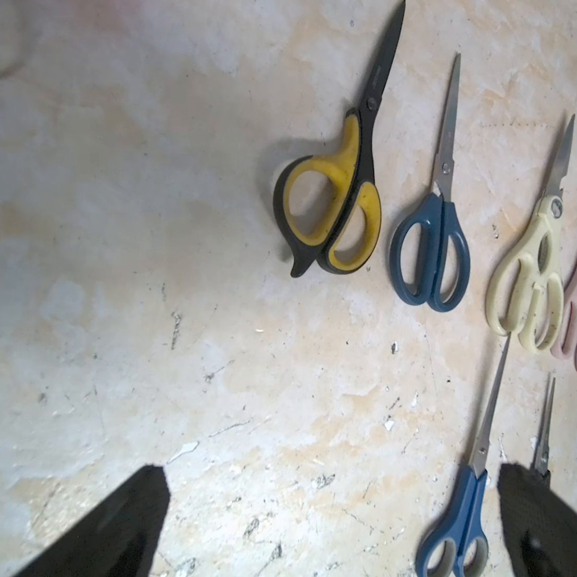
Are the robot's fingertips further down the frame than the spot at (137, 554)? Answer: No.
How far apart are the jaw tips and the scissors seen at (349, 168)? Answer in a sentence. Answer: The distance separating the scissors seen at (349, 168) from the fingertips is 0.149 m.
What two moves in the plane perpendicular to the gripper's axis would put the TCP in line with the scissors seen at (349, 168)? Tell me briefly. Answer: It's 0.006 m right and 0.054 m up.
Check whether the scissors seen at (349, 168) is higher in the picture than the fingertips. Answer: Yes.
